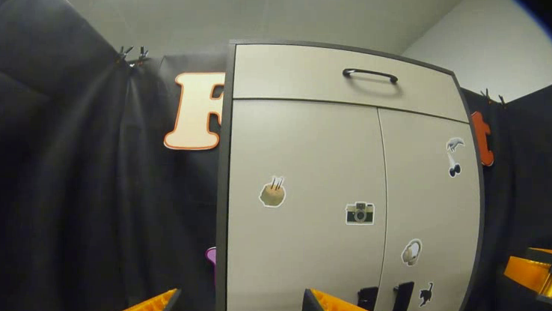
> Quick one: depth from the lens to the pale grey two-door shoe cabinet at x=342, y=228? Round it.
14 inches
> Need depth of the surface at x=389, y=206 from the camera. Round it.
14 inches
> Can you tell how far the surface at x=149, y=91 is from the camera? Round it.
32 inches
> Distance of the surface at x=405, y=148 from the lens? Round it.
16 inches
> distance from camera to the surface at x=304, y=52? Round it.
18 inches
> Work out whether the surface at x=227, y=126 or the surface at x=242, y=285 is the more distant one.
the surface at x=227, y=126
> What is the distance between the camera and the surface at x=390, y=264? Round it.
13 inches
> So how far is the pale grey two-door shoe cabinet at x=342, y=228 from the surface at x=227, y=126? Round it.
10 inches
